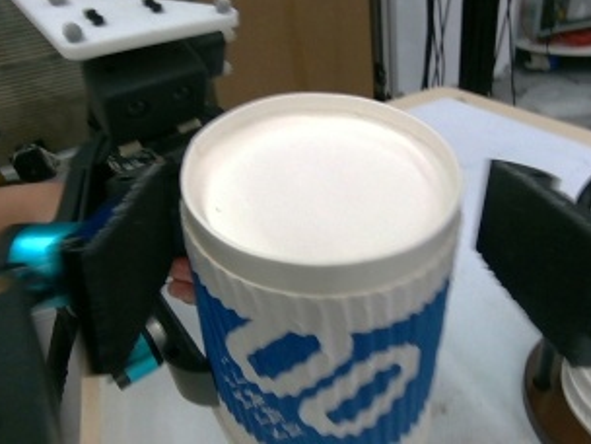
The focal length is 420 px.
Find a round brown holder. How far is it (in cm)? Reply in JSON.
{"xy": [543, 415], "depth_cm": 20.9}
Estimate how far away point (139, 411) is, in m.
0.261
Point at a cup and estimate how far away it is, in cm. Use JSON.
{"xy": [319, 178], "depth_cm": 8.8}
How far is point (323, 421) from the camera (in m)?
0.087
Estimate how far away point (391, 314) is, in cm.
7.6
